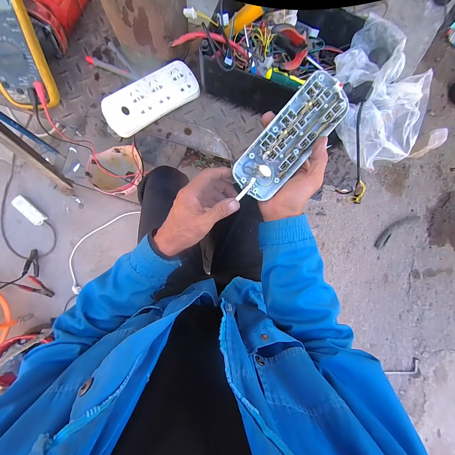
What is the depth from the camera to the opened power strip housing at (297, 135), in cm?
30.8
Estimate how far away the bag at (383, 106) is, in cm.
38.8
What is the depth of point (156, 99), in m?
0.401
